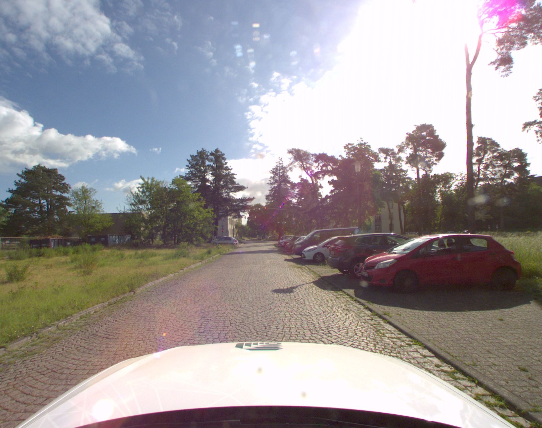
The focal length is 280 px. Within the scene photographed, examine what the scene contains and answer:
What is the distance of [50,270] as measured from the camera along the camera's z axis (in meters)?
13.3

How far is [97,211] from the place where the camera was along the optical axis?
65.8 meters

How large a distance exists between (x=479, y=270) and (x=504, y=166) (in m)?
66.7

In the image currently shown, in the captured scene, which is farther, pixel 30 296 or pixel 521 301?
pixel 30 296

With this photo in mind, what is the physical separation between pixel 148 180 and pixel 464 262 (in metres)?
40.4

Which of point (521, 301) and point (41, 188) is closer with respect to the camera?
point (521, 301)

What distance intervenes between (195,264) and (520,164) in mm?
68700

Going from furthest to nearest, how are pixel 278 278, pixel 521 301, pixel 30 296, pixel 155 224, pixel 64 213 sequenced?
pixel 64 213
pixel 155 224
pixel 278 278
pixel 30 296
pixel 521 301

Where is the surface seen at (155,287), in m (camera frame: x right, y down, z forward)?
(-3.73, 2.35, 8.70)

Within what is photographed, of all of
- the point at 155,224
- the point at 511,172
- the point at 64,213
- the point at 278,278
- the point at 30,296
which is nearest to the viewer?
the point at 30,296

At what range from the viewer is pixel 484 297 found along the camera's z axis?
663 cm

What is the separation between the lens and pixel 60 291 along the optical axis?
7.43 meters

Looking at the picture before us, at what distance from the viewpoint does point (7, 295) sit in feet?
22.7

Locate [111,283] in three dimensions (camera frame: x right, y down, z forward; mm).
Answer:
(-4871, 2070, 8121)

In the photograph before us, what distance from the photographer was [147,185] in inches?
1529

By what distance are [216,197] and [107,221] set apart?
31806 millimetres

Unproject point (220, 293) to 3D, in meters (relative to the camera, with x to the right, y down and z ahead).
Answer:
(-1.38, 2.13, 7.43)

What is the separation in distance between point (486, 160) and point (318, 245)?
67641mm

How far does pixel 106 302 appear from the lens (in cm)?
647

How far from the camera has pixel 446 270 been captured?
24.6 feet

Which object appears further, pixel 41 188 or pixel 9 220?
pixel 41 188

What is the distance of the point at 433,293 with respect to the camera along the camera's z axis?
7162mm

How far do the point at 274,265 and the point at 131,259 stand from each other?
979 cm
